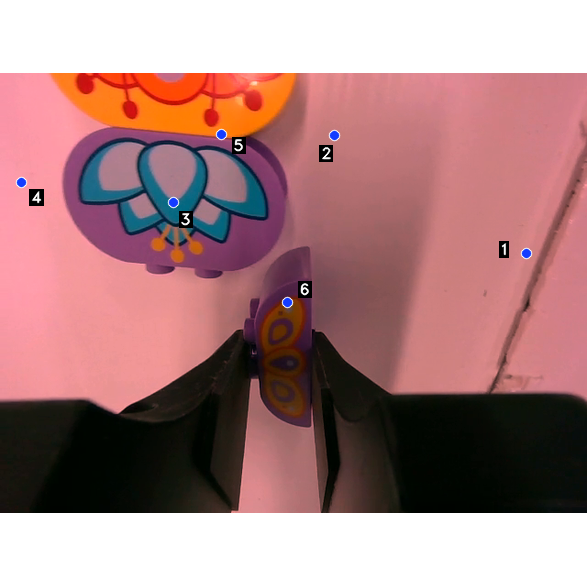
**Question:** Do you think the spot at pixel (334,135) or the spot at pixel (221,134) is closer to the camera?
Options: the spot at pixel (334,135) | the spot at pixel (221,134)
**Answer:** the spot at pixel (221,134)

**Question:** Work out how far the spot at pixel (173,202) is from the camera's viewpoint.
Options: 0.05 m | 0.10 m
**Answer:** 0.10 m

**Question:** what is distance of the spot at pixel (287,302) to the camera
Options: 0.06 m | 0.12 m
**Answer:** 0.12 m

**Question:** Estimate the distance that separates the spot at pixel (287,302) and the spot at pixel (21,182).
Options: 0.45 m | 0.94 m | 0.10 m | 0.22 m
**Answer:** 0.10 m

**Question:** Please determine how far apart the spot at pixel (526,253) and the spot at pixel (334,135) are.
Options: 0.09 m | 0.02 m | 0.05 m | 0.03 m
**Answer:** 0.09 m

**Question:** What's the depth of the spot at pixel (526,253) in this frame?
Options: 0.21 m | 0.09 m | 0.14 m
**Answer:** 0.14 m

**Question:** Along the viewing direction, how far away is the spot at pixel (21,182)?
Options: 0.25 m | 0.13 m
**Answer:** 0.13 m

